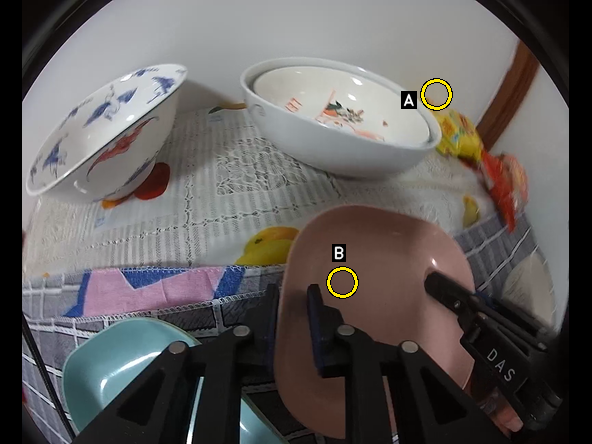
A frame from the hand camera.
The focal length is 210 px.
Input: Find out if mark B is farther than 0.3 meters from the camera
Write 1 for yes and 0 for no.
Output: 0
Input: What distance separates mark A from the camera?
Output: 0.271 meters
